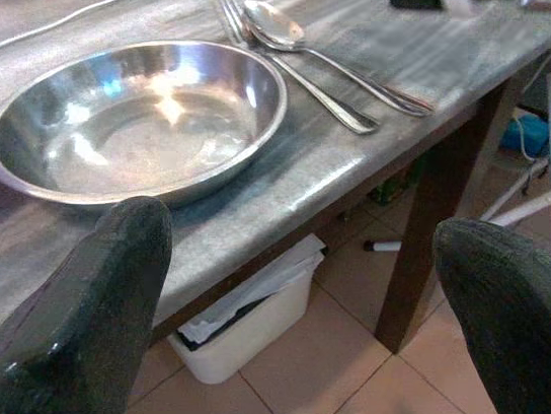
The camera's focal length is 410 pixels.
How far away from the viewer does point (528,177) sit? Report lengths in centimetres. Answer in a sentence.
Point (528,177) appears at a camera distance of 108.4 cm.
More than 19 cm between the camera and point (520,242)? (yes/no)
no
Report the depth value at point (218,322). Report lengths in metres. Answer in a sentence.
Measured from the camera, point (218,322) is 0.657 m away.
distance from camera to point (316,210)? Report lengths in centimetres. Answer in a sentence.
Point (316,210) has a depth from the camera of 20.7 cm.
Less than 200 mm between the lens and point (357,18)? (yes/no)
no
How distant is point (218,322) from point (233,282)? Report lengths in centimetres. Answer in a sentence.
The distance separating point (233,282) and point (218,322) is roughly 49.1 cm.
